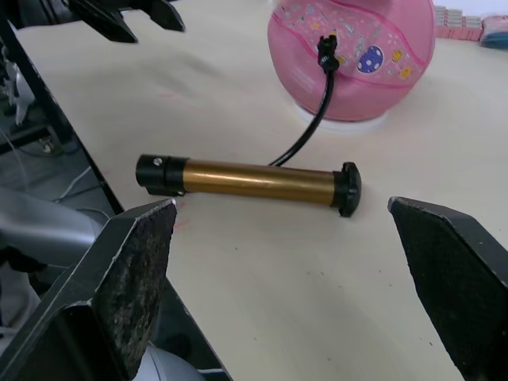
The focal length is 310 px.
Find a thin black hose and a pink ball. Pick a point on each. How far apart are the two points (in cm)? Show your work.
Thin black hose: pixel (330, 75), depth ≈ 29.8 cm
Pink ball: pixel (385, 36), depth ≈ 27.3 cm
Difference in the image plane ≈ 5.1 cm
Depth difference = 29.8 - 27.3 = 2.5 cm
Distance = √(difference in the image plane² + depth difference²) = √(5.1² + 2.5²) = 5.7 cm
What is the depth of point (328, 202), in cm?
25.9
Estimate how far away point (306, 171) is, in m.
0.265
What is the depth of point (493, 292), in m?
0.060
